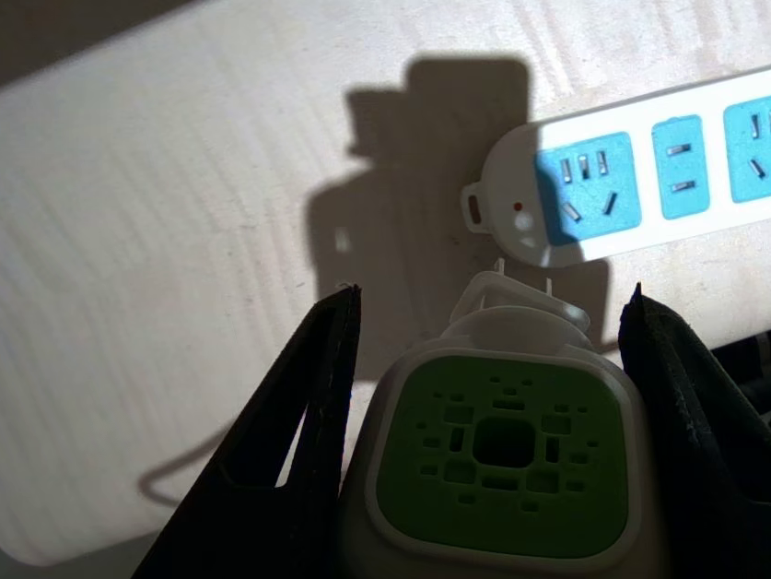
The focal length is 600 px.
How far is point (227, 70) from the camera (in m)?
0.236
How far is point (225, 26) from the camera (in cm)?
23.0
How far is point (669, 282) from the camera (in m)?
0.254
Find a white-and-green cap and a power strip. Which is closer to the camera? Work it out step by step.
White-and-green cap: at (505, 452), depth ≈ 8.7 cm
Power strip: at (732, 147), depth ≈ 21.2 cm
Compare the depths: 8.7 < 21.2
Closer to the camera: white-and-green cap
